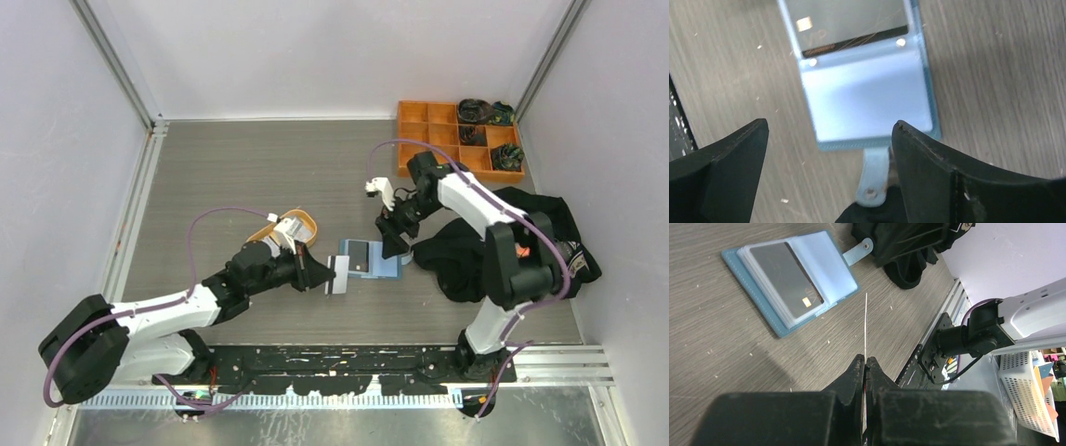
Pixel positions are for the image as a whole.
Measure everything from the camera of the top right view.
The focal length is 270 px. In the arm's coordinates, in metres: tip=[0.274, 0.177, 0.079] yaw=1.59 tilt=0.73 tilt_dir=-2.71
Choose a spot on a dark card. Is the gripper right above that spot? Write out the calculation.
Dark card: at (844, 14)
Where the gripper would land: (856, 100)
Offset right in the picture ≈ -0.008 m
Offset up in the picture ≈ 0.064 m
Picture right, in the arm's axes = (cos(yaw), sin(yaw)) = (cos(1.59), sin(1.59)) = (-0.019, 1.000)
Picture up, in the arm's axes = (-sin(yaw), cos(yaw)) = (-1.000, -0.019)
Move = offset right × picture right + offset up × picture up = -0.008 × (-0.019, 1.000) + 0.064 × (-1.000, -0.019) = (-0.064, -0.009) m
Goal = tip + move = (0.274, 0.177) + (-0.064, -0.009) = (0.210, 0.168) m
Distance to move = √((-0.064)² + (-0.009)²) = 0.065 m
Lined up (within 0.02 m)? 0.065 ≥ 0.02, so no
